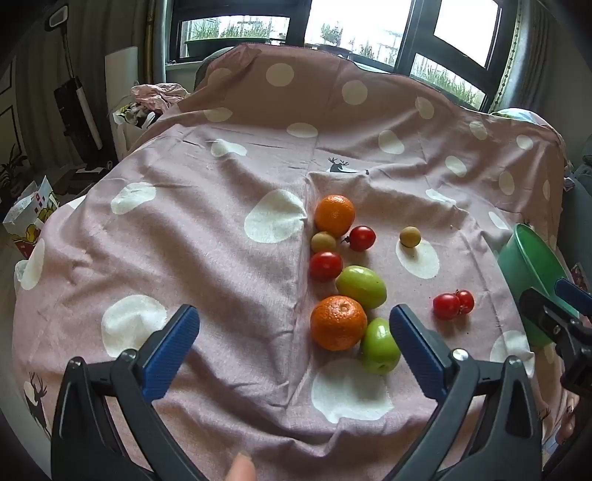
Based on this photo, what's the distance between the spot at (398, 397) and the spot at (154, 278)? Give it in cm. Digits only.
23.4
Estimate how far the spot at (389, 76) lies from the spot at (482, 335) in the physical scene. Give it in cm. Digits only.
60.5
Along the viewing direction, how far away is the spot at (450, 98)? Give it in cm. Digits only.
95.8
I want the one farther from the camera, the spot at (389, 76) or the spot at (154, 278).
spot at (389, 76)
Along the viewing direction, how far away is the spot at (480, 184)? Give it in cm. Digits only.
44.1
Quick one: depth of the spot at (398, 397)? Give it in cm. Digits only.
13.7
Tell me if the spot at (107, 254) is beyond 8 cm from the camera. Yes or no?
yes
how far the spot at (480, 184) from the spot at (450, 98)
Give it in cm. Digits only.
102.2
